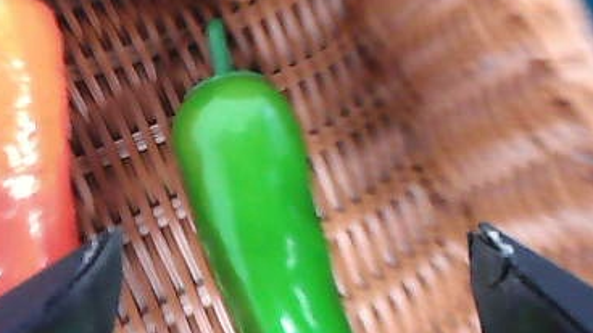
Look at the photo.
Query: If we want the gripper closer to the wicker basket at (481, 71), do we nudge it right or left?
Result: right
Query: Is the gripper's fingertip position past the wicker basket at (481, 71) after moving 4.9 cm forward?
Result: no
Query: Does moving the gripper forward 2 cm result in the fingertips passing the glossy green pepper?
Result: no
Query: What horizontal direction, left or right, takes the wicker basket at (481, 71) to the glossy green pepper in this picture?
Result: left
